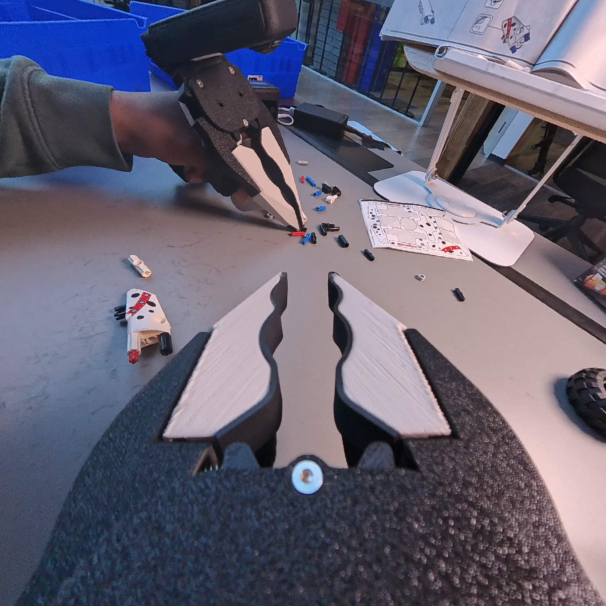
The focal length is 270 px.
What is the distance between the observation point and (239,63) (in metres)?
0.53

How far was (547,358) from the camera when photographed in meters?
0.25

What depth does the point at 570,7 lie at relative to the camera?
247 millimetres

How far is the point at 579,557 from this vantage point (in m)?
0.15

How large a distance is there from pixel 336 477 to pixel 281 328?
2.50 inches

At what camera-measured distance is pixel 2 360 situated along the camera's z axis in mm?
169

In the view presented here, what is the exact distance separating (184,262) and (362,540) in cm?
24.9

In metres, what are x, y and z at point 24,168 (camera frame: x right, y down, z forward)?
(-0.258, -0.124, 0.257)

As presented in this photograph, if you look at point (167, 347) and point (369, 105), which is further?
point (369, 105)

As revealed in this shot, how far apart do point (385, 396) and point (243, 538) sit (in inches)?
1.72

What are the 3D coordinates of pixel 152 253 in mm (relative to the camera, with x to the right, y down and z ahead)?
(-137, -45, 249)

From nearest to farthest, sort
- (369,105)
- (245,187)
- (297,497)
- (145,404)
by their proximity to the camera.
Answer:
(297,497) → (145,404) → (245,187) → (369,105)

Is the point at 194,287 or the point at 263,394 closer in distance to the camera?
the point at 263,394

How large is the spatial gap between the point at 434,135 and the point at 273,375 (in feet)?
13.71

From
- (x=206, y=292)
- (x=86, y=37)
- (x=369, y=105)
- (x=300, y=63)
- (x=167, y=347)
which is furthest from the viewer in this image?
(x=369, y=105)

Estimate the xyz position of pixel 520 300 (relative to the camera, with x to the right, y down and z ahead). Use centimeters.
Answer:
(24.5, -0.2, 29.8)

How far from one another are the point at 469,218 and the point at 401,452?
43.4cm

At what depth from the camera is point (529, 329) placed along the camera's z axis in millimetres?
270

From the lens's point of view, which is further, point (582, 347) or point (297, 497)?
point (582, 347)

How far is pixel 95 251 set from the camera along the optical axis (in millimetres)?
239

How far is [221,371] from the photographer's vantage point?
79mm

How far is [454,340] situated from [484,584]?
232mm

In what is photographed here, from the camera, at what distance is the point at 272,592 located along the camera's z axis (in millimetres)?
39
